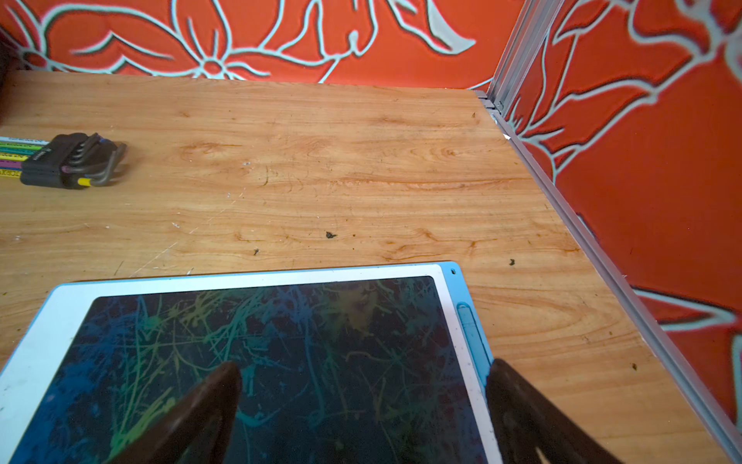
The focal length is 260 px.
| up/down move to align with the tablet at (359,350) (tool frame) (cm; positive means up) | -5.0 |
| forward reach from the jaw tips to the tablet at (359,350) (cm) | 5.2 |
